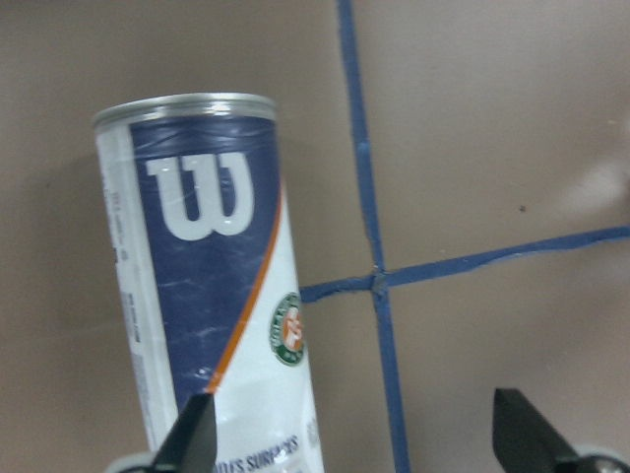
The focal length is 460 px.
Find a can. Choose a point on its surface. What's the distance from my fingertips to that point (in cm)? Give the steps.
Where the fingertips would meet: pixel (351, 404), depth ≈ 16.0 cm
Can: pixel (198, 216), depth ≈ 15.8 cm
Forward = object depth − fingertip depth = 15.8 − 16.0 = -0.2 cm
Right of the fingertips ≈ -5.3 cm
Down from the fingertips ≈ -6.6 cm
Distance = √(forward² + right² + down²) = √((-0.2)² + (-5.3)² + (-6.6)²) = 8.5 cm
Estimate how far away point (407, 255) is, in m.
0.27
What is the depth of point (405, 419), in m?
0.27
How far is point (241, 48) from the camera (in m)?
0.23
